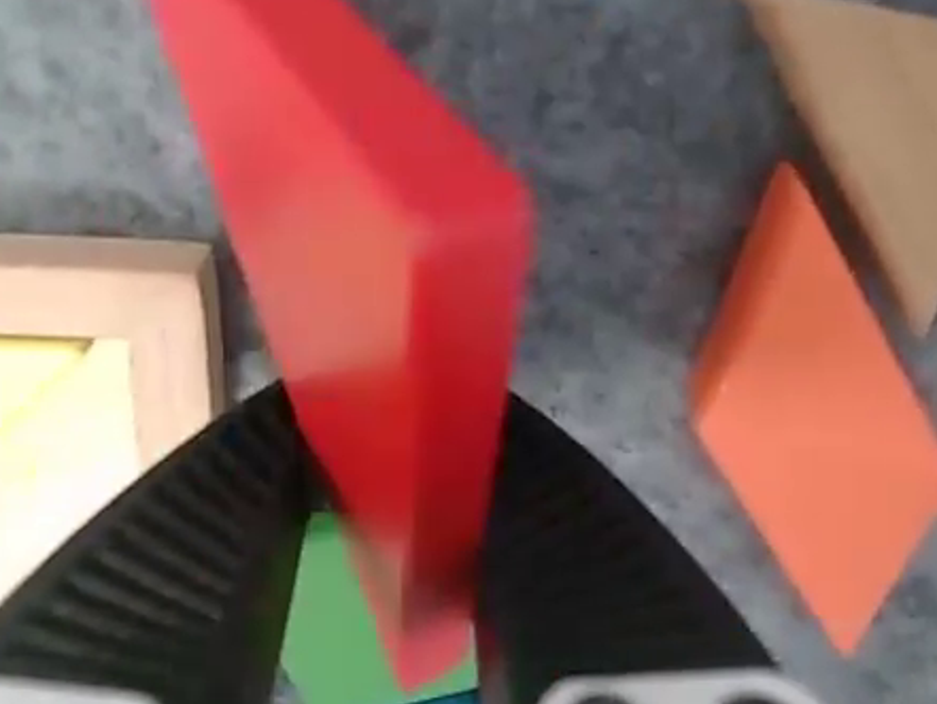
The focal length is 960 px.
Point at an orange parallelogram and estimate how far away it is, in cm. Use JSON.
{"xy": [819, 409], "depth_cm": 11.8}
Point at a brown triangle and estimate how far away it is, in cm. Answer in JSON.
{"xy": [912, 101], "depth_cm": 10.2}
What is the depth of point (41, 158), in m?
0.12
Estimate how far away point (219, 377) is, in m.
0.12
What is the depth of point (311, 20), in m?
0.07
